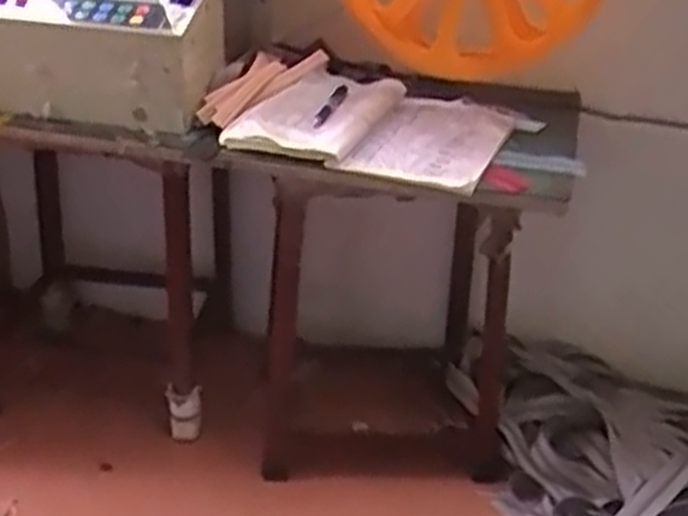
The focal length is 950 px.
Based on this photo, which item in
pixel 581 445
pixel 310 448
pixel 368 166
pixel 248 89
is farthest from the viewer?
pixel 310 448

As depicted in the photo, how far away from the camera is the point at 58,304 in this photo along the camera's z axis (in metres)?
1.543

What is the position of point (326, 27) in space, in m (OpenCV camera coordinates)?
(-0.023, -0.302, 1.239)

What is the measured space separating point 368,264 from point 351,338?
0.501ft

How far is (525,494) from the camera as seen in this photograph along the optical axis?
132.9 cm

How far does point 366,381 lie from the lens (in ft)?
4.882

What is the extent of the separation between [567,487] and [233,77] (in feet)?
2.346

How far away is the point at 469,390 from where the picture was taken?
1425 mm

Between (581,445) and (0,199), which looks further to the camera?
(0,199)

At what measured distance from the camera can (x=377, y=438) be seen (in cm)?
143.4

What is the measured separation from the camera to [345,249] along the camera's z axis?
1545mm

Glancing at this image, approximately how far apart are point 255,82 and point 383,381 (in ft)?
1.773

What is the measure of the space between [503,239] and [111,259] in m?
0.663

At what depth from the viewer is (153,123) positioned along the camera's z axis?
1099 millimetres

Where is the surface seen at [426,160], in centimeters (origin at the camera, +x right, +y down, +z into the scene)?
(9.2, -10.9, 106.4)

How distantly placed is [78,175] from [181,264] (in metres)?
0.347

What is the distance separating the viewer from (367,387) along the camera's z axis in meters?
1.481

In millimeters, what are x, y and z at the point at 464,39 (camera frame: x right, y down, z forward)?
(147, -266, 1155)

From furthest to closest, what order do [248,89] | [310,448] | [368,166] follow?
[310,448] > [248,89] > [368,166]

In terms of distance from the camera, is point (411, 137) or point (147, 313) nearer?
point (411, 137)

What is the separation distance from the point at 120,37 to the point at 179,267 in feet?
1.103

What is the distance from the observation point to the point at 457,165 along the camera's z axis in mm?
1053
